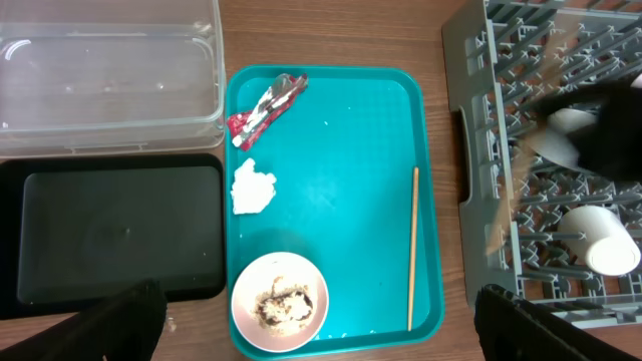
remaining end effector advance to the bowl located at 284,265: 26.9 centimeters
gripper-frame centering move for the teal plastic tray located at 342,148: Right 3.1 centimeters and down 10.2 centimeters
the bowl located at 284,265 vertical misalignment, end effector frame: Down 21.8 centimeters
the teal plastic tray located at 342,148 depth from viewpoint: 49.8 centimeters
